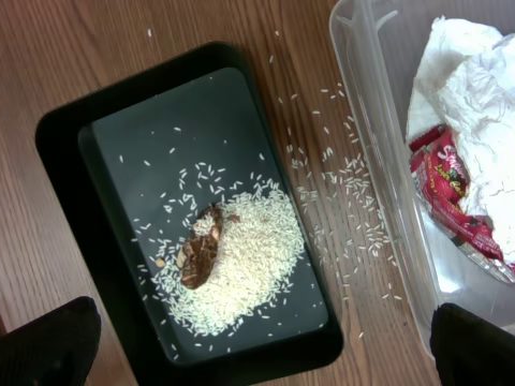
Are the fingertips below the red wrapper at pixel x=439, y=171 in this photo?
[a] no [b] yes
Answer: [b]
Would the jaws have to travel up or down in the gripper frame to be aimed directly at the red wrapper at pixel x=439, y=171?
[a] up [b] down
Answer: [b]
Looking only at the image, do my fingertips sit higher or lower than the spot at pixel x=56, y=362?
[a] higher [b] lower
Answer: [a]
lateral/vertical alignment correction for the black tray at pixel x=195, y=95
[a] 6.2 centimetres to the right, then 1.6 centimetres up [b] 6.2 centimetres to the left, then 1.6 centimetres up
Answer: [b]
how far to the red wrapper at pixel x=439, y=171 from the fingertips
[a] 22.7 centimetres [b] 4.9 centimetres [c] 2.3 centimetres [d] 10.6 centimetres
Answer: [a]
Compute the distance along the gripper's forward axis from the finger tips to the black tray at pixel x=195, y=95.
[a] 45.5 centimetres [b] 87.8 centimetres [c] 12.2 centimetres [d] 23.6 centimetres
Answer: [d]
